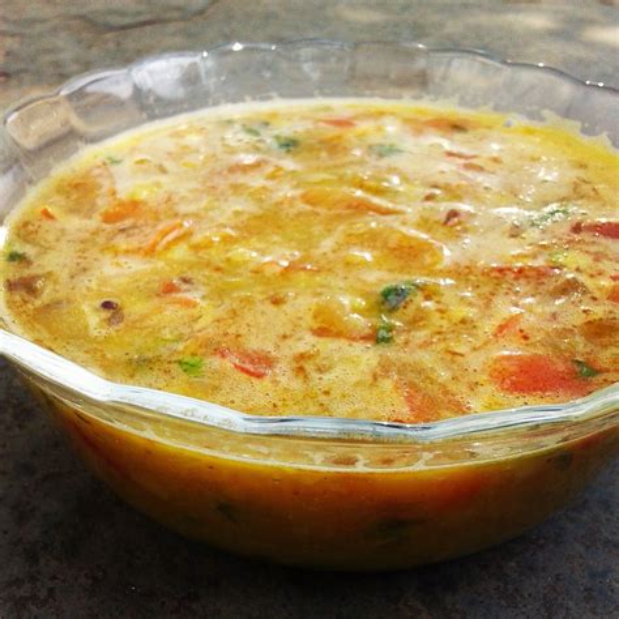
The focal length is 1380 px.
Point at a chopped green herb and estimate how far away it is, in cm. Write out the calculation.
Location: (551, 214)
Endpoints: (530, 222), (570, 208)
Size in pixels = √((570 − 530)² + (222 − 208)²) = 42 px
Real size ≈ 1.3 cm
Depth = focal length × real size / size in pixels = 1380 × 1.3 / 42 = 42.7 cm
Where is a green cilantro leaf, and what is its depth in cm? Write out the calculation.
Location: (397, 294)
Endpoints: (383, 303), (417, 284)
Size in pixels = √((417 − 383)² + (303 − 284)²) = 39 px
Real size ≈ 1.1 cm
Depth = focal length × real size / size in pixels = 1380 × 1.1 / 39 = 38.9 cm
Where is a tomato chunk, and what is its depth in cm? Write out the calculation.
Location: (537, 375)
Endpoints: (490, 370), (590, 387)
Size in pixels = √((590 − 490)² + (387 − 370)²) = 101 px
Real size ≈ 2.6 cm
Depth = focal length × real size / size in pixels = 1380 × 2.6 / 101 = 35.5 cm
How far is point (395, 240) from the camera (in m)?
0.399
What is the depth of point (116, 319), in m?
0.369
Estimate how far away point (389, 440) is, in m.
0.291
